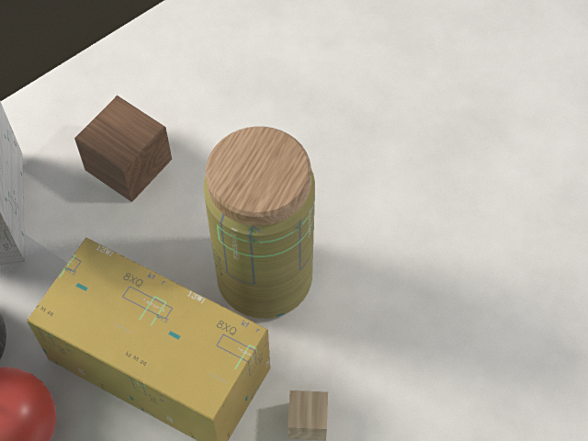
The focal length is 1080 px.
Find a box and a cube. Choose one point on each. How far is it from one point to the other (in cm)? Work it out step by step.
Box: at (152, 343), depth: about 66.4 cm
Cube: at (308, 415), depth: about 69.0 cm
Difference in the image plane: about 10.8 cm
Depth difference = 69.0 - 66.4 = 2.6 cm
Straight-line distance = sqrt(difference in the image plane^2 + depth difference^2) = sqrt(10.8^2 + 2.6^2) = 11.1 cm
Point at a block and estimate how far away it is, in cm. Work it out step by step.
Position in the image: (124, 148)
Opposite edges: (94, 119), (155, 176)
Size in pixels = sqrt((155 - 94)^2 + (176 - 119)^2) = 83 px
Physical size: about 6.2 cm
Distance from the camera = focal length * physical size / size in pixels = 1080 * 6.2 / 83 = 80.7 cm
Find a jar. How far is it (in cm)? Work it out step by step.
Position in the image: (261, 220)
Opposite edges: (209, 222), (313, 222)
Size in pixels = 313 - 209 = 104 px
Physical size: about 6.4 cm
Distance from the camera = focal length * physical size / size in pixels = 1080 * 6.4 / 104 = 66.5 cm
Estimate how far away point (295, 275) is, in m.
0.699
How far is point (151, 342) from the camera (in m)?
0.664
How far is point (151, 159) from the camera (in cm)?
77.9
